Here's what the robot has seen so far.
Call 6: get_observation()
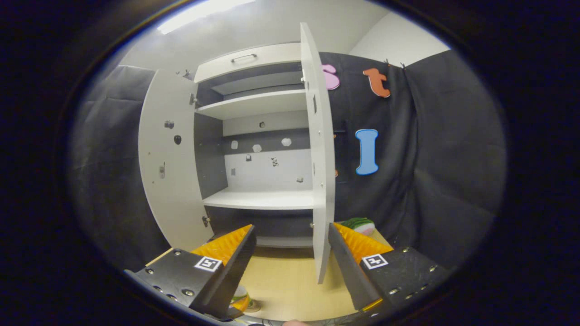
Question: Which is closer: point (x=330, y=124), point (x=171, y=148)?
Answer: Point (x=330, y=124)

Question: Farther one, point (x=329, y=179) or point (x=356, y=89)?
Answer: Point (x=356, y=89)

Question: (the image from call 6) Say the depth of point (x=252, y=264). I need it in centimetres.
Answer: 54.5 cm

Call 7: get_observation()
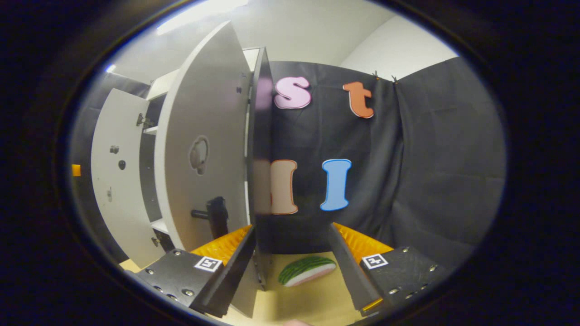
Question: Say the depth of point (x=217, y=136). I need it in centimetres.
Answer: 20.8 cm

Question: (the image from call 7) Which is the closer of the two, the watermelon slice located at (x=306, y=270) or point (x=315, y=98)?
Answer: The watermelon slice located at (x=306, y=270)

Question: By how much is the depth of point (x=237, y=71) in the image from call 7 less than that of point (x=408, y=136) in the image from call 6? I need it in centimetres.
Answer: 54.0 cm

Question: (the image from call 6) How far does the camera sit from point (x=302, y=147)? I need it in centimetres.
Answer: 76.0 cm

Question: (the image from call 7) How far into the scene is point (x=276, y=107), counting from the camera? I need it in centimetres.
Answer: 71.7 cm

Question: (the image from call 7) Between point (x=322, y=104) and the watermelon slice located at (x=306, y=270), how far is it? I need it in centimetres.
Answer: 97.6 cm

